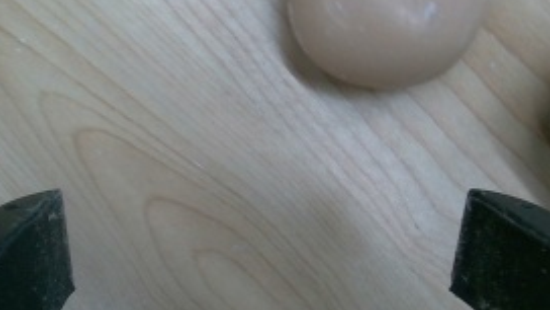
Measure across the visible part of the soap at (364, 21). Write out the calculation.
Physical size: about 5.0 cm
Edge pixels: (290, 21), (480, 21)
Size in pixels = 480 - 290 = 190 px
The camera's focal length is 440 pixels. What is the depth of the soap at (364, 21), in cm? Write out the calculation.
Depth = focal length * physical size / size in pixels = 440 * 5.0 / 190 = 11.6 cm
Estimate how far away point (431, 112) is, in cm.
13.6
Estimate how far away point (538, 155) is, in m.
0.139
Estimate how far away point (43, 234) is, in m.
0.083
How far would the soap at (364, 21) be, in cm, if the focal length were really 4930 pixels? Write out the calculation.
Depth = focal length * physical size / size in pixels = 4930 * 5.0 / 190 = 129.7 cm
